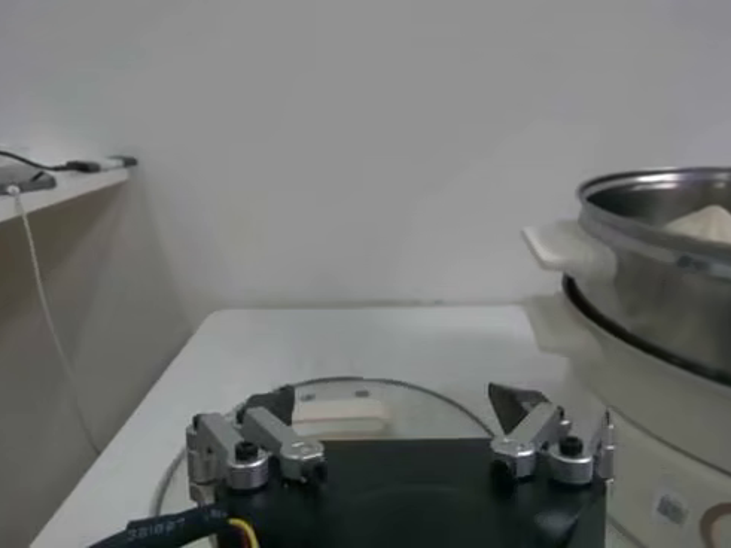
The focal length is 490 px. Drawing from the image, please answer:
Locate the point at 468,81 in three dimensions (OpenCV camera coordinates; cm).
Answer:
(12.8, -23.9, 60.8)

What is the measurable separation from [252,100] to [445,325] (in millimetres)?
386

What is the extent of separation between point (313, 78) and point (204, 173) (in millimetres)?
195

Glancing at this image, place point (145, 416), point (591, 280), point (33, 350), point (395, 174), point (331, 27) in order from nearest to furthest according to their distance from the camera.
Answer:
point (591, 280) < point (145, 416) < point (331, 27) < point (395, 174) < point (33, 350)

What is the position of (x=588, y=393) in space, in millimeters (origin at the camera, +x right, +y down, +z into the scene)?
(158, 84, 341)

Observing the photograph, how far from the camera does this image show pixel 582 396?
0.35 metres

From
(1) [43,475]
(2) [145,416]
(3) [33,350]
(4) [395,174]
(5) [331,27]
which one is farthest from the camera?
(1) [43,475]

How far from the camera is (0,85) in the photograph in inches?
25.19

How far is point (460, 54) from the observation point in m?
0.60

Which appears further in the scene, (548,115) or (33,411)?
(33,411)

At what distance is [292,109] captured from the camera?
63.2cm

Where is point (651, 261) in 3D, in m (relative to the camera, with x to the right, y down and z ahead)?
(0.159, -0.007, 0.269)

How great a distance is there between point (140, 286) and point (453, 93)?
52.1cm

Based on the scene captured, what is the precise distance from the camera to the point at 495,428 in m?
0.45

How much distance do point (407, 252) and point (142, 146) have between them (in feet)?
1.27

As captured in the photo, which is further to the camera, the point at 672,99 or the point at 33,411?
the point at 33,411

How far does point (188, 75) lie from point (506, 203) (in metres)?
0.45

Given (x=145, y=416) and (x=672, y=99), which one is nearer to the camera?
(x=145, y=416)

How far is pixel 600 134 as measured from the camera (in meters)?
0.62

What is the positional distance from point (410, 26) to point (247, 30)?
0.20m

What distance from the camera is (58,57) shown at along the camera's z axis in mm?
624

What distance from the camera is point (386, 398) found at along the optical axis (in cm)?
49.3

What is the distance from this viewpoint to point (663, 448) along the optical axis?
287 millimetres
